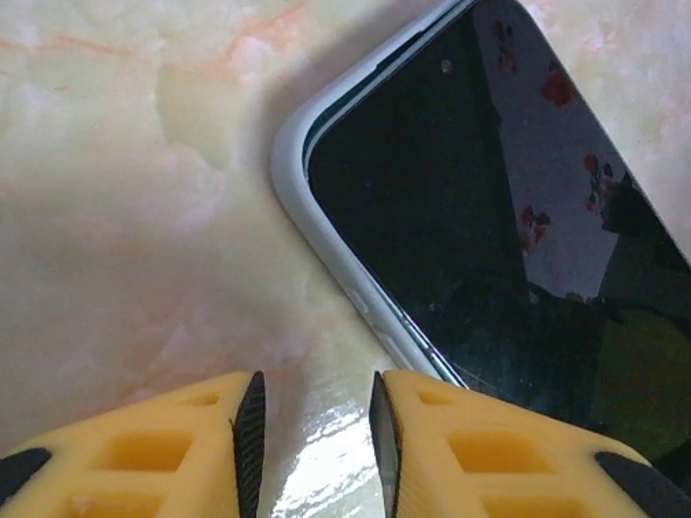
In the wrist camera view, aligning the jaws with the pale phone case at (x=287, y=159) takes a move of 6 millimeters left and 30 millimeters up.
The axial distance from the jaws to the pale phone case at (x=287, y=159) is 20 millimeters.
